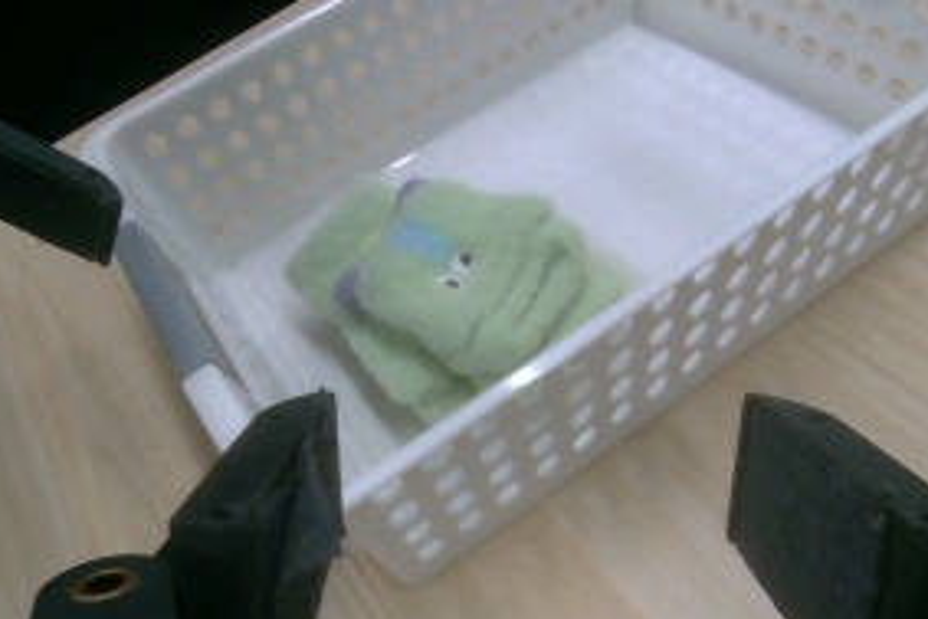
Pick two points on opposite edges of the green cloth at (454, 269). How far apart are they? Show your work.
True size ≈ 8.5 cm
Endpoints: (357, 355), (537, 197)
Size in the image = sqrt((537 - 357)^2 + (355 - 197)^2) = 240 px
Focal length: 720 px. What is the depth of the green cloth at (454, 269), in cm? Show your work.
Distance = focal length * true size / size in the image = 720 * 8.5 / 240 = 25.5 cm
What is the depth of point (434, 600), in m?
0.234
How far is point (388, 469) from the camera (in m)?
0.167
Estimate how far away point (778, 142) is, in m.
0.308
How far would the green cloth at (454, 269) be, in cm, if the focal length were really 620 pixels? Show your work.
Distance = focal length * true size / size in the image = 620 * 8.5 / 240 = 22.0 cm
